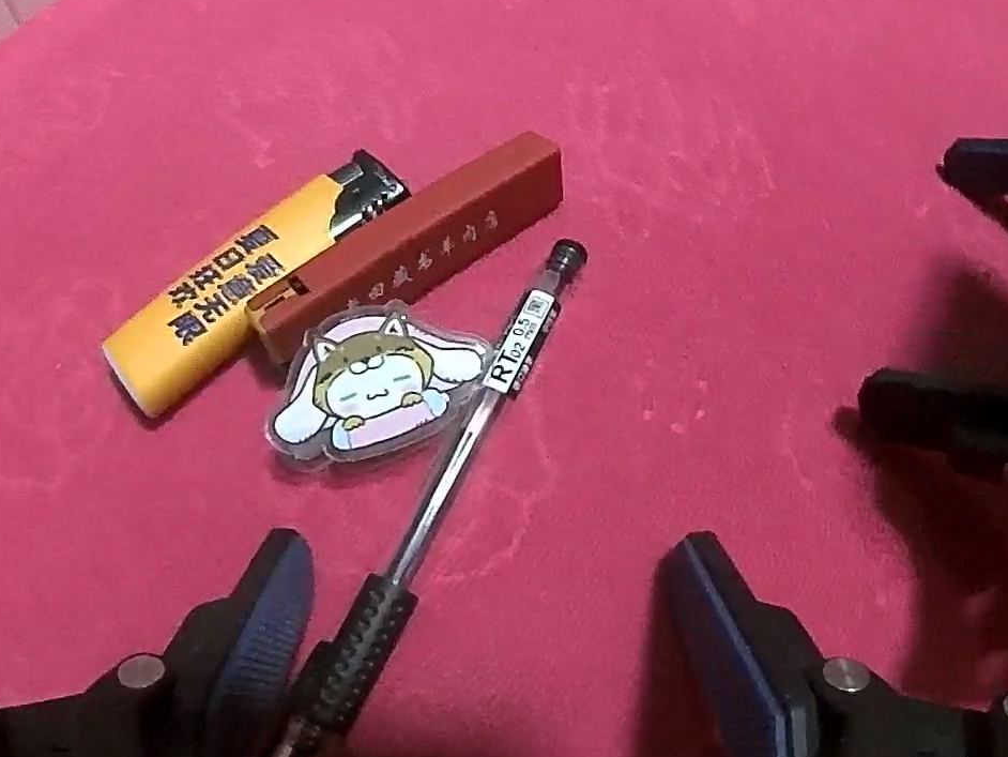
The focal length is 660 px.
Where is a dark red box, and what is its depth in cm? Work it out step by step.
Position in the image: (430, 246)
Endpoints: (385, 211), (433, 289)
Size in the image = sqrt((433 - 385)^2 + (289 - 211)^2) = 92 px
True size: about 2.0 cm
Depth = focal length * true size / size in the image = 660 * 2.0 / 92 = 14.3 cm
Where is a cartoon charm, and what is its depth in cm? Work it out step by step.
Position in the image: (361, 385)
Endpoints: (294, 360), (447, 428)
Size in the image = sqrt((447 - 294)^2 + (428 - 360)^2) = 167 px
True size: about 3.2 cm
Depth = focal length * true size / size in the image = 660 * 3.2 / 167 = 12.6 cm
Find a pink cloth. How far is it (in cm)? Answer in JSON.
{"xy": [709, 58], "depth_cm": 18.9}
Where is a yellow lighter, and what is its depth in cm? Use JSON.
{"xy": [242, 294], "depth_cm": 13.3}
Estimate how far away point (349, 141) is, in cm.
17.0
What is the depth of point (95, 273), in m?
0.153
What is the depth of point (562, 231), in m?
0.156
